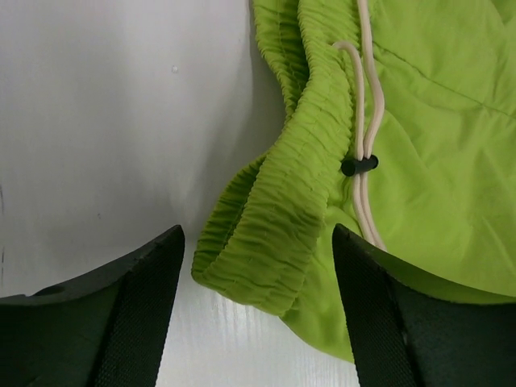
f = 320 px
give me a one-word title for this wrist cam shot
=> Fabric
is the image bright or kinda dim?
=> Kinda dim
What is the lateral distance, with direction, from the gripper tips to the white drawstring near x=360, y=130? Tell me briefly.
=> Around 2.0 inches to the right.
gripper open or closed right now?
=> Open
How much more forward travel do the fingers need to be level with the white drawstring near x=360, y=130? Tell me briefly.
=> Approximately 1.7 inches.
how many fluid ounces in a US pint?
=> 16 fluid ounces
